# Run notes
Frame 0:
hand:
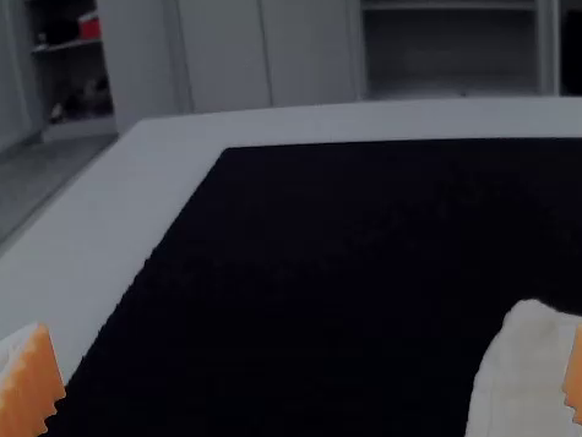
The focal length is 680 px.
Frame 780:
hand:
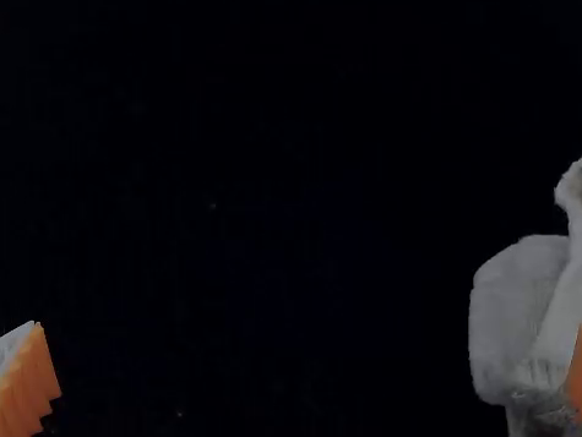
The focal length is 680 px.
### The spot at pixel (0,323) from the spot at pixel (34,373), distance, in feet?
0.4 ft

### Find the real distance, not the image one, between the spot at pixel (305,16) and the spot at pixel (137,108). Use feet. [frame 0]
3.3 ft

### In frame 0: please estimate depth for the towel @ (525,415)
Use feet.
1.2 ft

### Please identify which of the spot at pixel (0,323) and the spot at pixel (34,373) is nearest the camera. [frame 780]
the spot at pixel (34,373)

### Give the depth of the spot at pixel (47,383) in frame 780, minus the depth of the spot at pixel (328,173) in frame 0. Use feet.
-2.2 ft

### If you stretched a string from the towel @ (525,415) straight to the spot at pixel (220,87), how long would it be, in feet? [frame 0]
11.2 ft

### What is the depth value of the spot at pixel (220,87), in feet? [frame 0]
11.9 ft

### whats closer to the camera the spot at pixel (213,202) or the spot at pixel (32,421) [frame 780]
the spot at pixel (32,421)

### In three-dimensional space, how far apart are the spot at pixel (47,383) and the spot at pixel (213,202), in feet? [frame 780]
0.4 ft

